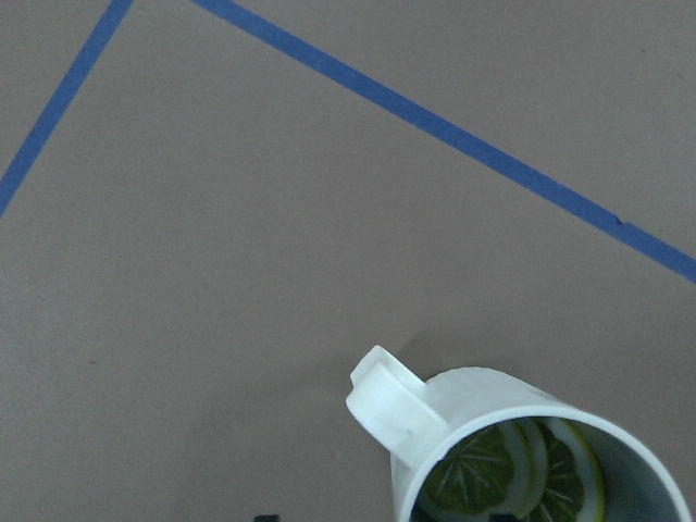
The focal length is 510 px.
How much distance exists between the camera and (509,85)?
24.6cm

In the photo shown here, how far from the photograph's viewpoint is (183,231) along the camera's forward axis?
0.25m

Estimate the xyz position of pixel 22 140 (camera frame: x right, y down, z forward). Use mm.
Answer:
(-165, -62, 254)

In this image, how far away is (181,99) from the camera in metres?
0.25

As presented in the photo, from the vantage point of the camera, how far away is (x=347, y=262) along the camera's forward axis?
0.24m

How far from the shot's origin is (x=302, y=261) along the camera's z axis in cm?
24.5

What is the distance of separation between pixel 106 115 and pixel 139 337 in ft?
0.37

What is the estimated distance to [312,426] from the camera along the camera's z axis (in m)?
0.24

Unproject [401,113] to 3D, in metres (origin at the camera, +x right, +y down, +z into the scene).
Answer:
(0.026, -0.074, 0.247)

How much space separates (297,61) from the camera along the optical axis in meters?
0.25

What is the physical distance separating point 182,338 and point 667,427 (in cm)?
23.3

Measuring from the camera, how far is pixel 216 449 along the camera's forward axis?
9.50 inches

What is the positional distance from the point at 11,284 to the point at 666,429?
1.058 ft

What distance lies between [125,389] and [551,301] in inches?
8.22

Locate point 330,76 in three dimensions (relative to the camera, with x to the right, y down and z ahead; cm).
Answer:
(-0.9, -9.3, 25.0)

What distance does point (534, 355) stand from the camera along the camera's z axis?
239mm

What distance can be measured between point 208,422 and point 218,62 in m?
0.18

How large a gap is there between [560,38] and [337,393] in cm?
20.3
